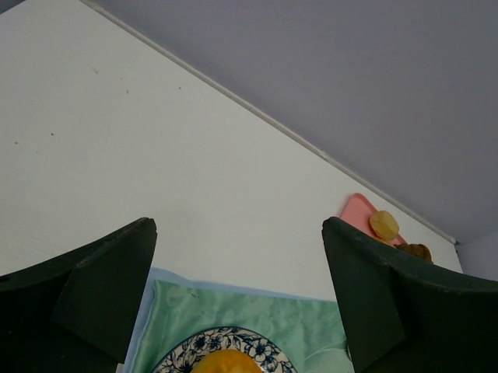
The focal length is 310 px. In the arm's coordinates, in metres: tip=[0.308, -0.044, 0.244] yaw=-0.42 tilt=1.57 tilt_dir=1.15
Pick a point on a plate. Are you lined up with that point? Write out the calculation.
Plate: pixel (194, 345)
Going straight down, the gripper lands at: (119, 327)
Gap right in the picture: about 0.074 m
Gap up in the picture: about -0.010 m
Picture right, in the arm's axes = (cos(yaw), sin(yaw)) = (cos(-0.42), sin(-0.42)) = (0.913, -0.408)
Picture up, in the arm's axes = (-sin(yaw), cos(yaw)) = (0.408, 0.913)
Move = gap right * picture right + gap up * picture up = 0.074 * (0.913, -0.408) + (-0.010) * (0.408, 0.913) = (0.063, -0.039) m
Goal = tip + move = (0.308, -0.044) + (0.063, -0.039) = (0.371, -0.083) m
Length of the move = sqrt(0.063^2 + (-0.039)^2) = 0.074 m
Lined up (within 0.02 m)? 0.074 >= 0.02, so no
